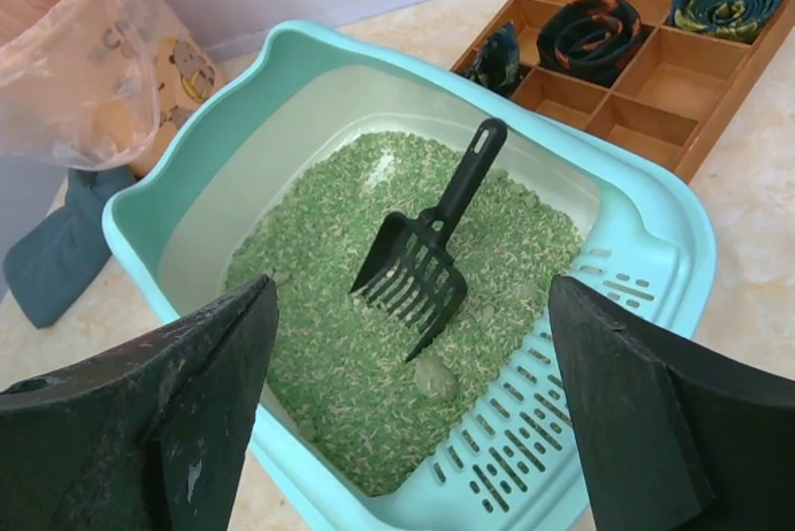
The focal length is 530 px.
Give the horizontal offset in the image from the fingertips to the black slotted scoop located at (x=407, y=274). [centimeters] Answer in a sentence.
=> For the fingers to line up with the black slotted scoop located at (x=407, y=274), the hand should shift 1.6 cm to the left.
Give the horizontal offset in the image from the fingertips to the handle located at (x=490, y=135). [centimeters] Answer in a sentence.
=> For the fingers to line up with the handle located at (x=490, y=135), the hand should shift 4.9 cm to the right.
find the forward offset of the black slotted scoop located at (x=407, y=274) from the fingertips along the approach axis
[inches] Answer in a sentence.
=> Moving straight along its axis, the tool tip reaches the level of the black slotted scoop located at (x=407, y=274) after 7.3 in.
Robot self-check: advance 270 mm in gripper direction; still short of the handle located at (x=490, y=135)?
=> no
